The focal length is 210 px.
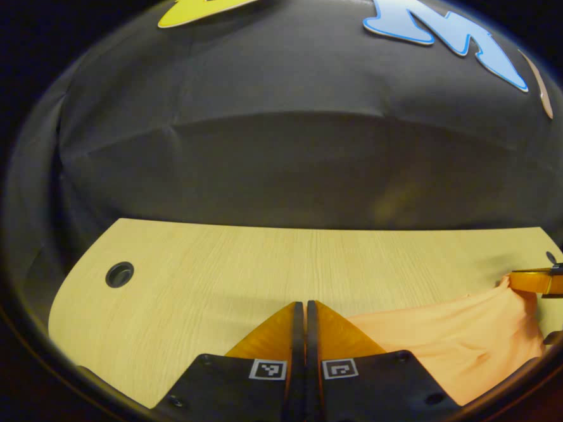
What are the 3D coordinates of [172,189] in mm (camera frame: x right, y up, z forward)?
(-196, 44, 324)

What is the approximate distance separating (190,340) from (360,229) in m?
0.30

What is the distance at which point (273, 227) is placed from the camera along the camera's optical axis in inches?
12.97

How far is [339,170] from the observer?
272 mm

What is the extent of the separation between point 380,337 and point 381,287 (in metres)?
0.08

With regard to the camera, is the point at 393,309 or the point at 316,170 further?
the point at 316,170

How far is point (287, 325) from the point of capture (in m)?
0.10

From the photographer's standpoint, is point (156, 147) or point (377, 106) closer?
point (377, 106)

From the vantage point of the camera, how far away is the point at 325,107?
234mm

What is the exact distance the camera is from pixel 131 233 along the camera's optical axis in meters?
0.31

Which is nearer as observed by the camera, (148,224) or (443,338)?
(443,338)

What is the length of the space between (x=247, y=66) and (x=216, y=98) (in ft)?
0.23

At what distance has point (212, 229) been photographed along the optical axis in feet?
1.03

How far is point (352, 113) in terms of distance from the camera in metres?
0.23

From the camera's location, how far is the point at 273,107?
0.24 metres

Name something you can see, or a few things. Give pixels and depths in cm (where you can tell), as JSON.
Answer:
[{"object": "shirt", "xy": [456, 345]}, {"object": "table", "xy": [202, 269], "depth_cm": 23.6}]

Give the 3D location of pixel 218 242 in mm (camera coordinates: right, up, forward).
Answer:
(-93, -51, 285)

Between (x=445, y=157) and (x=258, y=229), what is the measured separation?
32.8 cm
